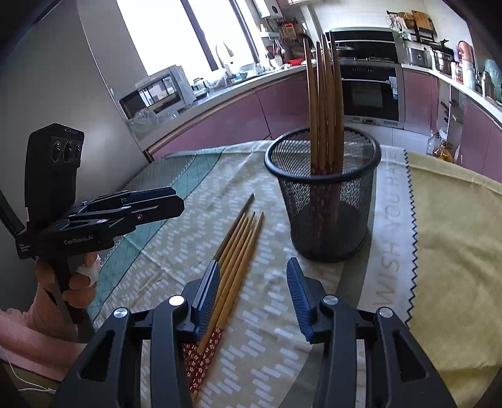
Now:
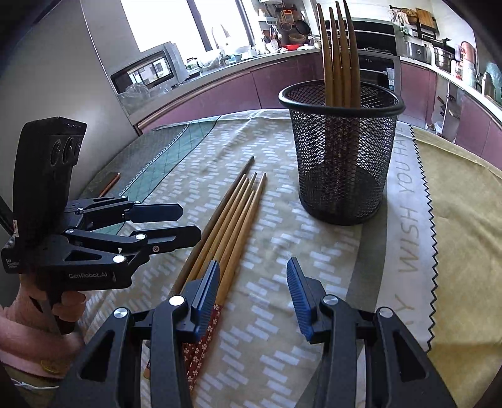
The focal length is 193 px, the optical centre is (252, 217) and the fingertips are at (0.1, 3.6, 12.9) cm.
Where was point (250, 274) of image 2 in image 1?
[245, 304]
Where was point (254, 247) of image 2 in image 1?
[250, 281]
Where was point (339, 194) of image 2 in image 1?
[320, 239]
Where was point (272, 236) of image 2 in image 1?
[265, 272]
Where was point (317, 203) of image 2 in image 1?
[303, 244]
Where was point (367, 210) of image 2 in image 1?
[349, 249]
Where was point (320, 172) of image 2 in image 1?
[306, 218]
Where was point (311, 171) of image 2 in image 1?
[299, 216]
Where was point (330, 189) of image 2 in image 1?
[314, 233]
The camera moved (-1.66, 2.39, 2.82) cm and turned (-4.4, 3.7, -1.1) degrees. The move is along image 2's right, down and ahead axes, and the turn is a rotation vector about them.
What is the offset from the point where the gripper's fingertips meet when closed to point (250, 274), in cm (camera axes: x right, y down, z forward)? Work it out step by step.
Match in image 1: (245, 304)
Lens distortion: small
Without the rotation = (245, 304) rotated by (4.4, -3.7, 1.1) degrees = (231, 287)
Parallax in x = 231 − 250 = -19 px
Pixels from centre = 231 − 252 = -21 px
Depth = (focal length × move right − pixels from centre × move ahead) / parallax = (193 × (-1.66) − (-21) × 2.82) / (-19) = (-320.38 − (-59.22)) / (-19) = -261.16 / (-19) = 13.7 cm
Right of the camera ≈ -0.1 cm
Down from the camera ≈ 4.2 cm
Offset = (right, down, depth) − fingertips = (-0.1, 4.2, 13.7) − (0.1, 3.6, 12.9) = (-0.2, 0.6, 0.8) cm
Between the fingers? maybe
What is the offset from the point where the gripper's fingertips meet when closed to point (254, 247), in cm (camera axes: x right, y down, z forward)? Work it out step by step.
Match in image 1: (250, 281)
Lens distortion: too large to triangulate
Estimated depth ≈ 15.5 cm
Right of the camera = (x − centre x) × depth / focal length = (254 − 252) × 15.5 / 193 = 0.2 cm
Down from the camera = (y − centre y) × depth / focal length = (247 − 217) × 15.5 / 193 = 2.4 cm
Offset = (right, down, depth) − fingertips = (0.2, 2.4, 15.5) − (0.1, 3.6, 12.9) = (0.1, -1.2, 2.6) cm
Between the fingers? no
